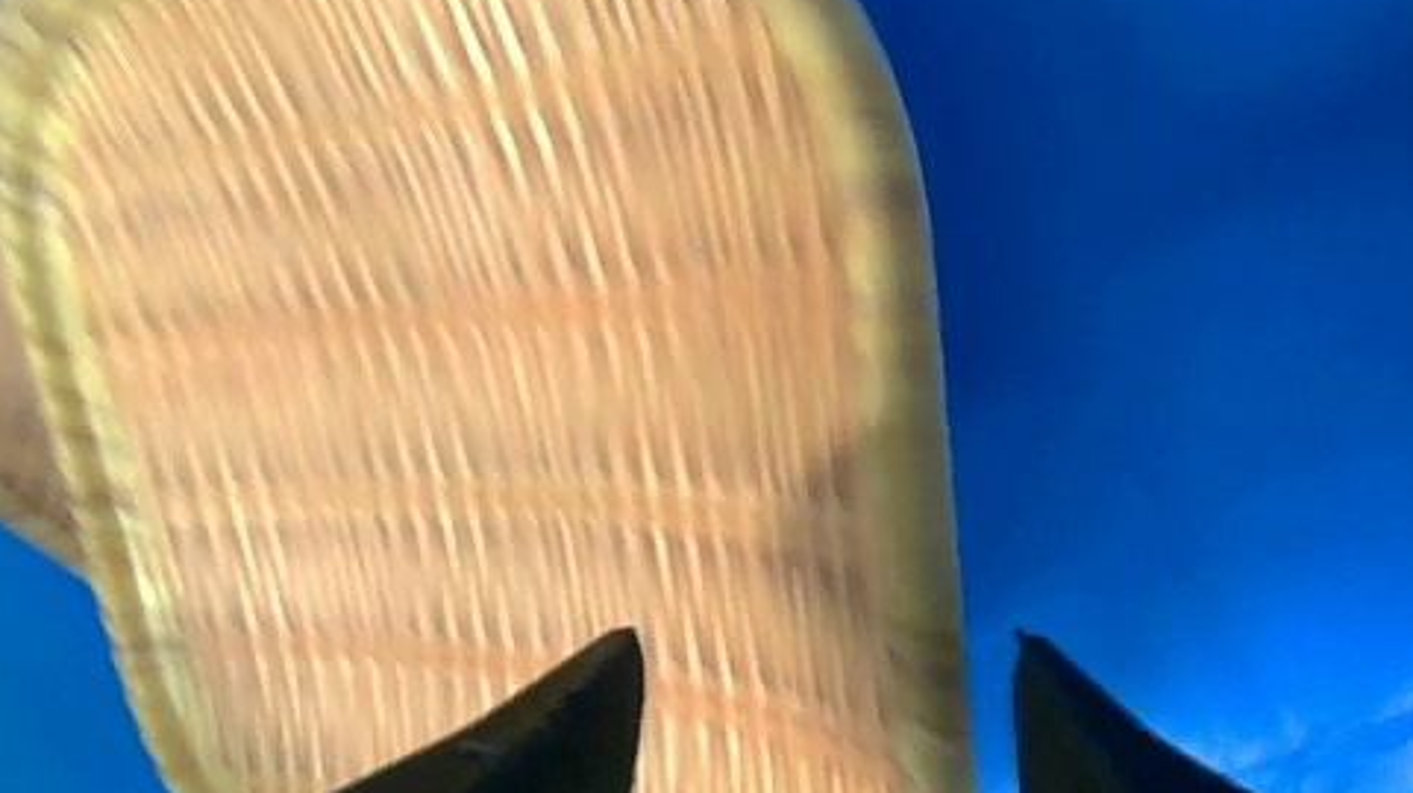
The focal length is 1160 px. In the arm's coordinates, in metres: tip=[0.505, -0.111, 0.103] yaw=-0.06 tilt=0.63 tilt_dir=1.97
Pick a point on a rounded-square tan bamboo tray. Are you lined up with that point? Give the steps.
Rounded-square tan bamboo tray: pixel (492, 403)
Spot straight below the gripper: (864, 611)
Offset right in the picture ≈ -0.075 m
Offset up in the picture ≈ 0.021 m
Picture right, in the arm's axes = (cos(yaw), sin(yaw)) = (cos(-0.06), sin(-0.06)) = (0.998, -0.060)
Picture up, in the arm's axes = (-sin(yaw), cos(yaw)) = (0.060, 0.998)
Move = offset right × picture right + offset up × picture up = -0.075 × (0.998, -0.060) + 0.021 × (0.060, 0.998) = (-0.074, 0.025) m
Goal = tip + move = (0.505, -0.111) + (-0.074, 0.025) = (0.431, -0.086) m
Distance to move = √((-0.074)² + 0.025²) = 0.078 m
Lined up (within 0.02 m)? 0.078 ≥ 0.02, so no
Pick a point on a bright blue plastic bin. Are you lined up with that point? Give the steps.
Bright blue plastic bin: pixel (1373, 256)
Spot straight below the gripper: (864, 611)
Offset right in the picture ≈ 0.066 m
Offset up in the picture ≈ 0.046 m
Picture right, in the arm's axes = (cos(yaw), sin(yaw)) = (cos(-0.06), sin(-0.06)) = (0.998, -0.060)
Picture up, in the arm's axes = (-sin(yaw), cos(yaw)) = (0.060, 0.998)
Move = offset right × picture right + offset up × picture up = 0.066 × (0.998, -0.060) + 0.046 × (0.060, 0.998) = (0.069, 0.042) m
Goal = tip + move = (0.505, -0.111) + (0.069, 0.042) = (0.574, -0.069) m
Distance to move = √(0.069² + 0.042²) = 0.081 m
Lined up (within 0.02 m)? 0.081 ≥ 0.02, so no
